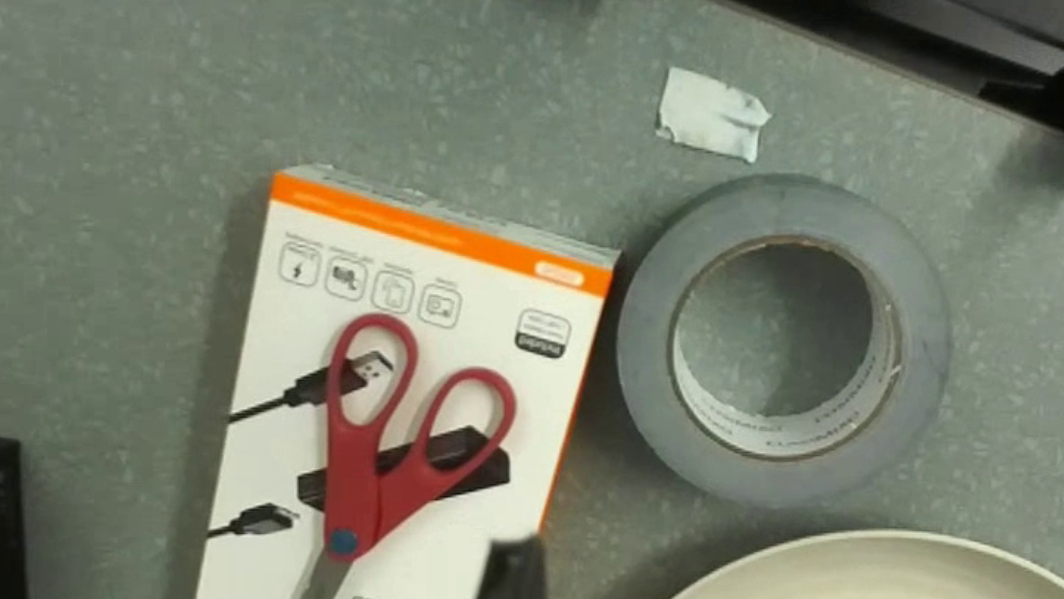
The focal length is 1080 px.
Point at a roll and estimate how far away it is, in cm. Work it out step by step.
Position in the image: (771, 459)
Edge pixels: (622, 302), (943, 382)
Size in the image = sqrt((943 - 622)**2 + (382 - 302)**2) = 331 px
Actual size ~ 11.7 cm
Depth = focal length * actual size / size in the image = 1080 * 11.7 / 331 = 38.2 cm
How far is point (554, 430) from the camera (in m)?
0.406
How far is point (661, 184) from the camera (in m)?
0.421
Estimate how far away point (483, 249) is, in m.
0.391
